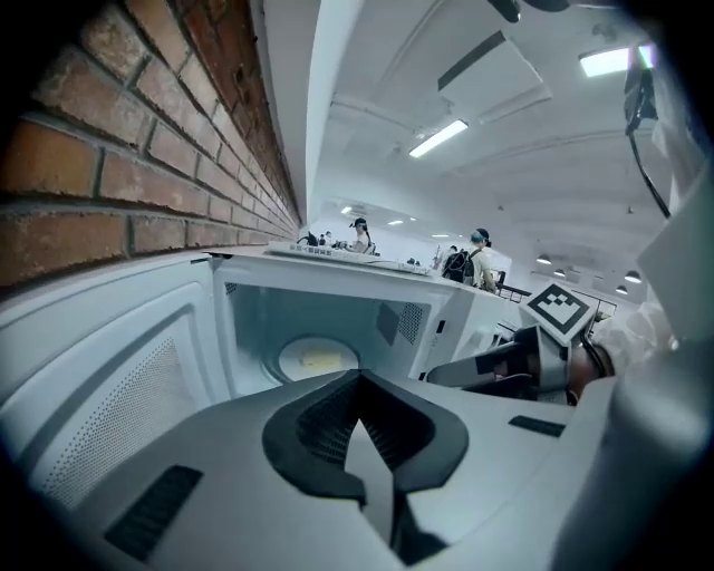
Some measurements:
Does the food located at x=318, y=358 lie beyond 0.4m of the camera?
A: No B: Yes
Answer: A
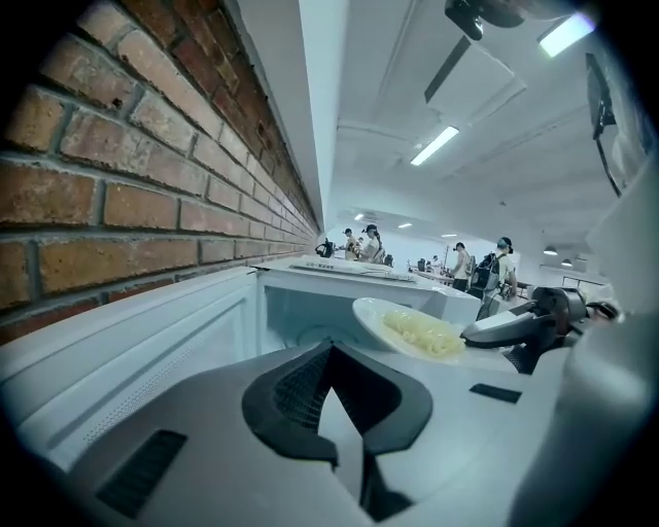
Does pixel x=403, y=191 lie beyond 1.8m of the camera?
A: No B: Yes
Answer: B
